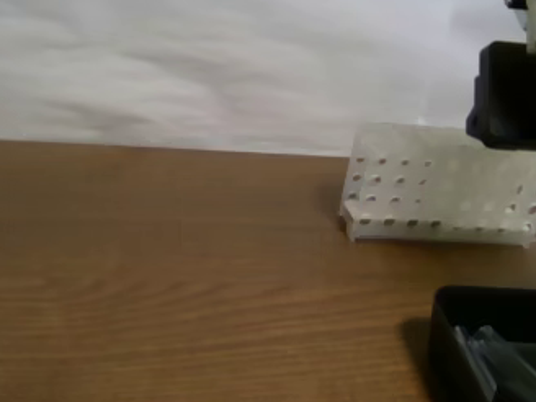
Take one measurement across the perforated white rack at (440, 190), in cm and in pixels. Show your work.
Real size ~ 10.4 cm
Edge pixels: (446, 241), (450, 130)
Apparent size = sqrt((450 - 446)**2 + (241 - 130)**2) = 111 px
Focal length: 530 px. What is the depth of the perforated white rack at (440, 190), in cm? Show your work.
Depth = focal length * real size / apparent size = 530 * 10.4 / 111 = 49.7 cm
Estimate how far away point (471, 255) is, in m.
0.479
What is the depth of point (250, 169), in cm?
60.0
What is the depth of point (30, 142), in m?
0.618
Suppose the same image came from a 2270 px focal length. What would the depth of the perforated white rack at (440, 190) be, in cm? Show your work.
Depth = focal length * real size / apparent size = 2270 * 10.4 / 111 = 212.7 cm
